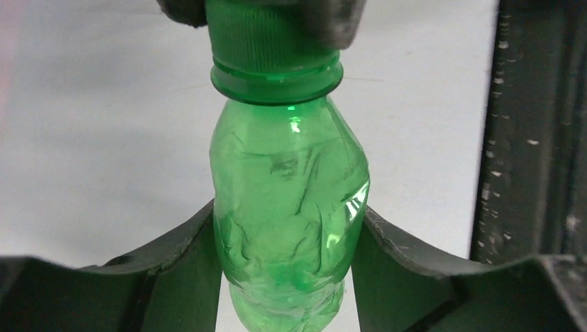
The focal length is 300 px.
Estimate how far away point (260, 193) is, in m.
0.08
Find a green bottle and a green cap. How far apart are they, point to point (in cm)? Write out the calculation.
Green bottle: at (288, 160), depth ≈ 7.6 cm
Green cap: at (275, 68), depth ≈ 6.3 cm
Gap in the image plane ≈ 1.9 cm
Depth gap = 7.6 − 6.3 = 1.3 cm
Total distance = √(gap in the image plane² + depth gap²) = √(1.9² + 1.3²) = 2.3 cm
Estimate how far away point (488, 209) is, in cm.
26.1
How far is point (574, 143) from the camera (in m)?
0.24
